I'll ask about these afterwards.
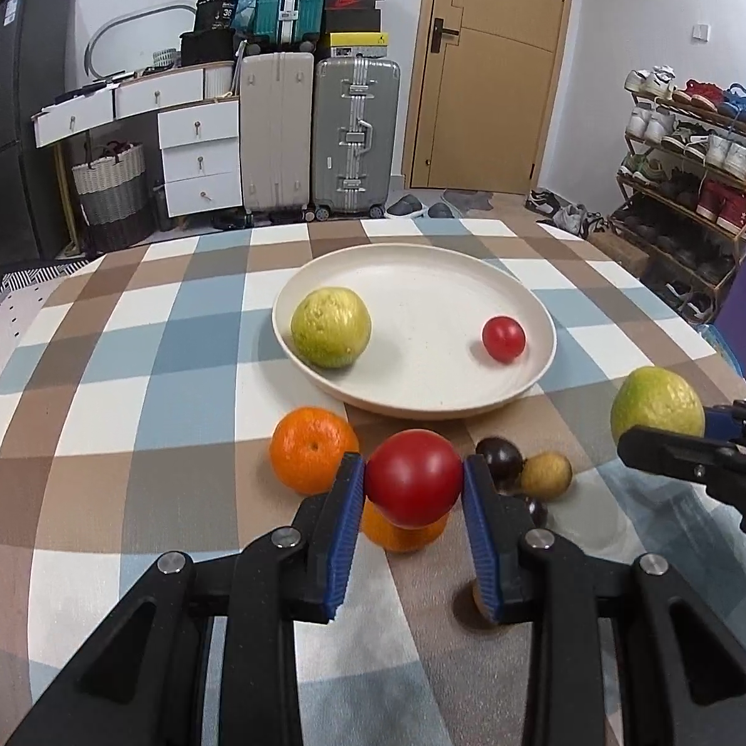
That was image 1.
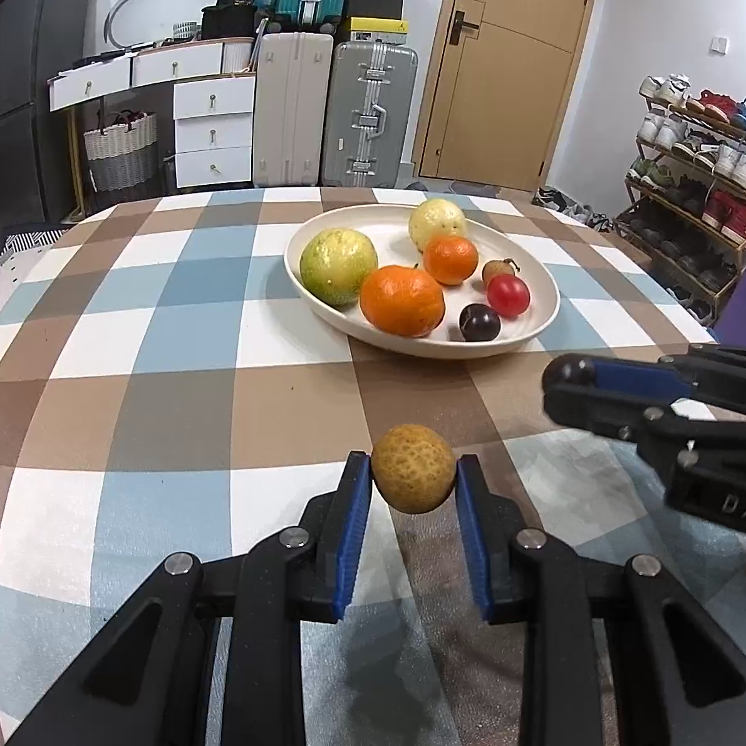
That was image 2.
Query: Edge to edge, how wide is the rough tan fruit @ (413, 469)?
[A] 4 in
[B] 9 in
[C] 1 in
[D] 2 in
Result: C
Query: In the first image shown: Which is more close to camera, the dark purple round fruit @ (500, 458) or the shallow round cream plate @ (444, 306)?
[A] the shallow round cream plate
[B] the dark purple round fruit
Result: B
